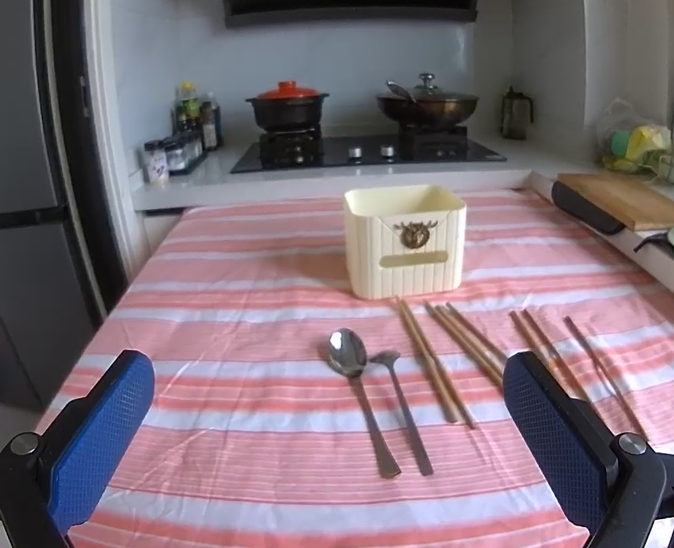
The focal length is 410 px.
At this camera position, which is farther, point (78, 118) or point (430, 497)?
point (78, 118)

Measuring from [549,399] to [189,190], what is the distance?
0.993 m

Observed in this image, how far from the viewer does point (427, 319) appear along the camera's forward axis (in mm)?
535

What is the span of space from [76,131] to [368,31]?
1046mm

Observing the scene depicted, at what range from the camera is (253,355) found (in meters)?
0.484

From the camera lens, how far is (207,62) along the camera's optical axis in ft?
4.327

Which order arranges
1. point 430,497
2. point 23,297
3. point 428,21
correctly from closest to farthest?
1. point 430,497
2. point 23,297
3. point 428,21

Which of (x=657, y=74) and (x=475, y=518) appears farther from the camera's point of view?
(x=657, y=74)

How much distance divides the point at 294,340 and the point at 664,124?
1135mm

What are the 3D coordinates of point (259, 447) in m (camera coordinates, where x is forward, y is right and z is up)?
(0.361, -0.071, -0.164)

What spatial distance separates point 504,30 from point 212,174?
1217mm

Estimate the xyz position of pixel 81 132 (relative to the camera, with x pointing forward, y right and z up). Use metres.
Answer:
(0.800, -0.601, 0.321)

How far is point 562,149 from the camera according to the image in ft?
3.753

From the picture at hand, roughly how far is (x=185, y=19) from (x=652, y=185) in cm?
160.5

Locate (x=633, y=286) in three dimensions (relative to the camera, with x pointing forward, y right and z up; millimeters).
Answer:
(556, 485, -33)

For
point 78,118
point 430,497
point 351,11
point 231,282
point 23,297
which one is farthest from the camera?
point 351,11

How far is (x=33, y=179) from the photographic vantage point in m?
0.853

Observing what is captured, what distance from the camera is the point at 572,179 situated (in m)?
0.825

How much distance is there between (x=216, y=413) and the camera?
1.313ft

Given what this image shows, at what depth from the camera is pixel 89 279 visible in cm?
98.7

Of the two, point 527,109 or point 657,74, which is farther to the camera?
point 527,109

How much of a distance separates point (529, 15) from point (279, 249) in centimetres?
123.6

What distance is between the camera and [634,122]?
0.881m
